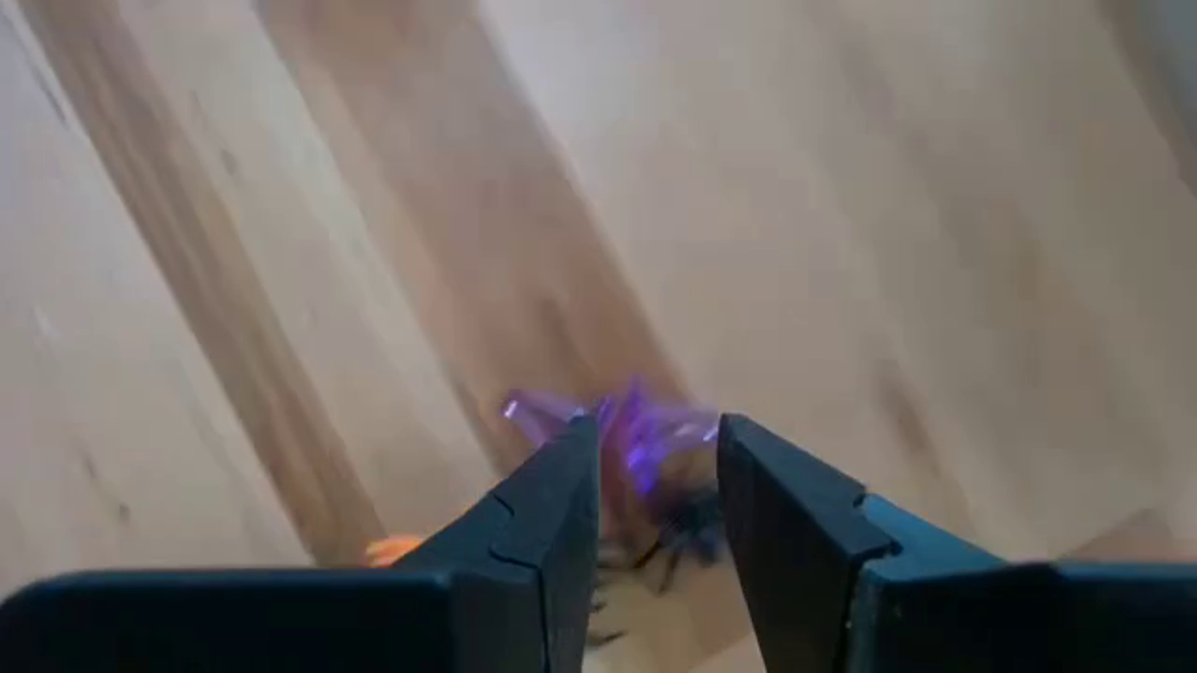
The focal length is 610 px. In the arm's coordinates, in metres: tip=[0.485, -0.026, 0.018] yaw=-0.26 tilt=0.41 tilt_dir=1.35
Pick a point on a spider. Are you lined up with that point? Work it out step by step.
Spider: pixel (677, 533)
Spot straight below the gripper: (659, 429)
Offset right in the picture ≈ 0.004 m
Offset up in the picture ≈ -0.023 m
Picture right, in the arm's axes = (cos(yaw), sin(yaw)) = (cos(-0.26), sin(-0.26)) = (0.966, -0.257)
Picture up, in the arm's axes = (-sin(yaw), cos(yaw)) = (0.257, 0.966)
Move = offset right * picture right + offset up * picture up = 0.004 * (0.966, -0.257) + (-0.023) * (0.257, 0.966) = (-0.002, -0.023) m
Target = tip + move = (0.485, -0.026) + (-0.002, -0.023) = (0.483, -0.049) m
Length of the move = sqrt((-0.002)^2 + (-0.023)^2) = 0.023 m
Lined up (within 0.02 m)? 0.023 >= 0.02, so no
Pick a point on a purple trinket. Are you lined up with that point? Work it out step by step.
Purple trinket: pixel (627, 429)
Spot straight below the gripper: (659, 429)
Offset right in the picture ≈ -0.007 m
Offset up in the picture ≈ 0.000 m
Picture right, in the arm's axes = (cos(yaw), sin(yaw)) = (cos(-0.26), sin(-0.26)) = (0.966, -0.257)
Picture up, in the arm's axes = (-sin(yaw), cos(yaw)) = (0.257, 0.966)
Move = offset right * picture right + offset up * picture up = -0.007 * (0.966, -0.257) + 0.000 * (0.257, 0.966) = (-0.007, 0.002) m
Target = tip + move = (0.485, -0.026) + (-0.007, 0.002) = (0.478, -0.024) m
Length of the move = sqrt((-0.007)^2 + 0.002^2) = 0.007 m
Lined up (within 0.02 m)? 0.007 < 0.02, so yes
